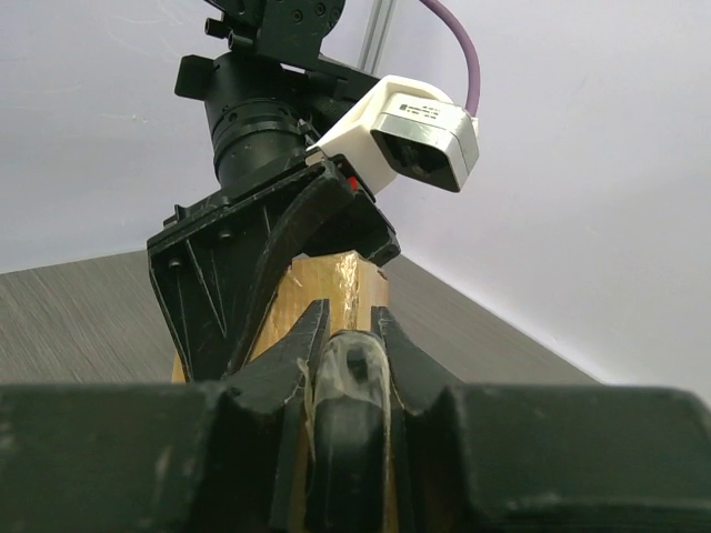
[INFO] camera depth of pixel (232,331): 18.1 cm.
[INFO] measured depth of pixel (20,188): 54.0 cm.
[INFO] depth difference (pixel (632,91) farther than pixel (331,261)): 39.4 cm.
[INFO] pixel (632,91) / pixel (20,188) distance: 81.4 cm.
